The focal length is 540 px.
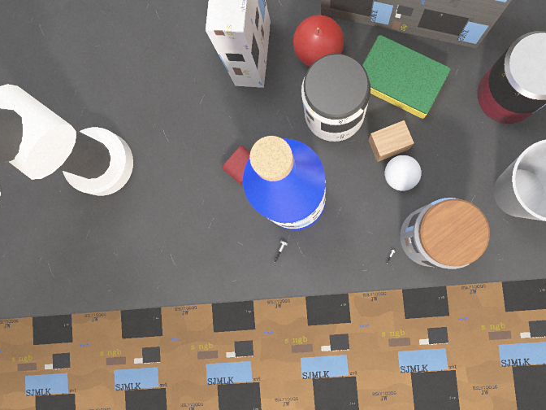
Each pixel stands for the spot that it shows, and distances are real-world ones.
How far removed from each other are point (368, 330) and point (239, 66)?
1128 millimetres

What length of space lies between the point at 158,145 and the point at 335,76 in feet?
0.853

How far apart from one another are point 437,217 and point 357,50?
269 millimetres

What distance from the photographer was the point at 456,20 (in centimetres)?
61.6

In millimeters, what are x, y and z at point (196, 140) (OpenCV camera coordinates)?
(-100, -84, 697)

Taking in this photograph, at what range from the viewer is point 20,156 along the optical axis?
1.613ft

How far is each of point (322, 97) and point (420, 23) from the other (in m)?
0.181

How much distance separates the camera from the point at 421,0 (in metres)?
0.592

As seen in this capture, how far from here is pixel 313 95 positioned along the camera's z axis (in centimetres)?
56.9

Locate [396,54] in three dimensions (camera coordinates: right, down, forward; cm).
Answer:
(15.0, -18.2, 65.3)

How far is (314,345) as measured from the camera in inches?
62.10

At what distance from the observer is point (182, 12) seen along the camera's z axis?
28.16 inches

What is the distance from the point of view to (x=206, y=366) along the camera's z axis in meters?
1.603

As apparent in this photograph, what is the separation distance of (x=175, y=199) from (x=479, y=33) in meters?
0.421

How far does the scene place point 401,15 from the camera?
0.640 metres

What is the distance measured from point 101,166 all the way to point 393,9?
39.4 centimetres

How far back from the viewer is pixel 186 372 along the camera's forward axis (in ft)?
5.272

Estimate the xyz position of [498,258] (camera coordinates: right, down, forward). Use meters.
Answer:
(0.272, 0.064, 0.647)
